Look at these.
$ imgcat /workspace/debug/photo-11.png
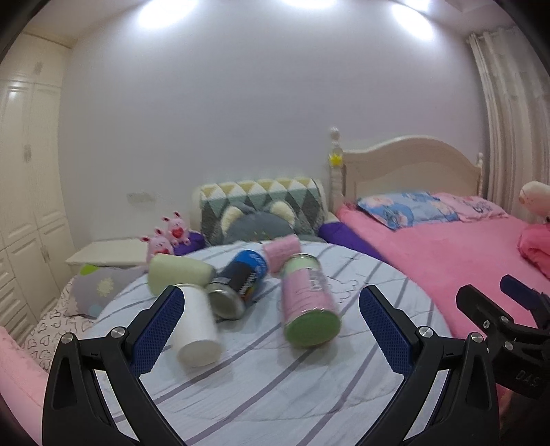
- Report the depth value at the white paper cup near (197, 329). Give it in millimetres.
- 194 mm
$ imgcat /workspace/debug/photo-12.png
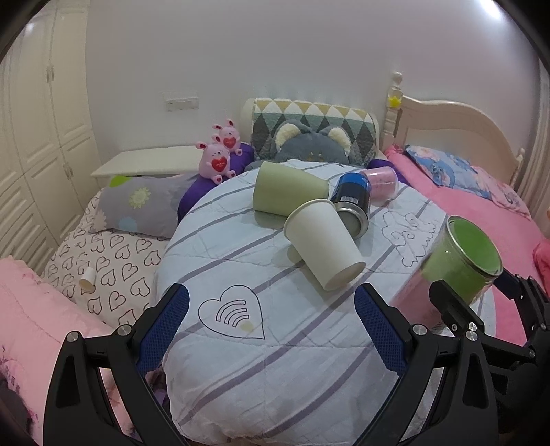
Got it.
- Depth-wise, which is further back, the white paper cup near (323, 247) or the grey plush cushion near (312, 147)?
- The grey plush cushion
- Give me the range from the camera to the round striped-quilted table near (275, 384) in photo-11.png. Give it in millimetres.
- 174 mm
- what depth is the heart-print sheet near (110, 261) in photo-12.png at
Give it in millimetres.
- 749 mm
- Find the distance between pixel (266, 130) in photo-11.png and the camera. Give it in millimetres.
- 1175 mm
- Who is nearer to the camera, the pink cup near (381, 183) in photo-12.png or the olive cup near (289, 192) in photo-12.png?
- The olive cup
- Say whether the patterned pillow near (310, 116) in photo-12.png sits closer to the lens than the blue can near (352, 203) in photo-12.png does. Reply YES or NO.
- NO
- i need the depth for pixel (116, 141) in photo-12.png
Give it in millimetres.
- 1292 mm
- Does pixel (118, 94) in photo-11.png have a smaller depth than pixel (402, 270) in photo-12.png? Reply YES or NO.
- NO
